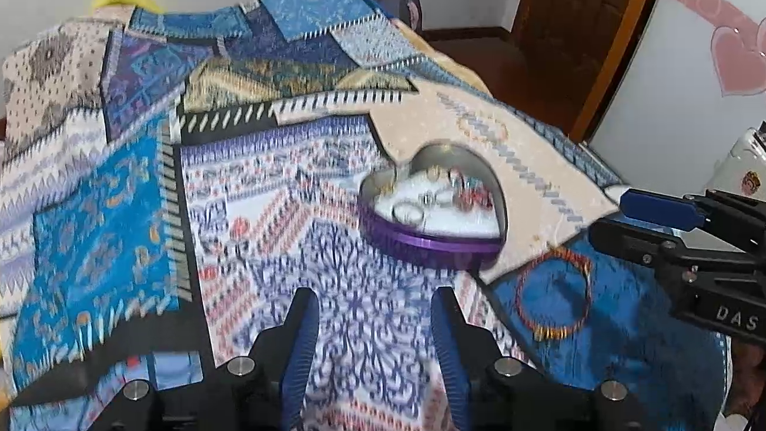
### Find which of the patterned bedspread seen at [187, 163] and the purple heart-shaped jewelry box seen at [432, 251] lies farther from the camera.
patterned bedspread

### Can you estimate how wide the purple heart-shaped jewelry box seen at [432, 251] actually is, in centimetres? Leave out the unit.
9.7

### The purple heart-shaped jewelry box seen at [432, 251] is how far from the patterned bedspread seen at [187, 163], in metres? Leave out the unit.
0.191

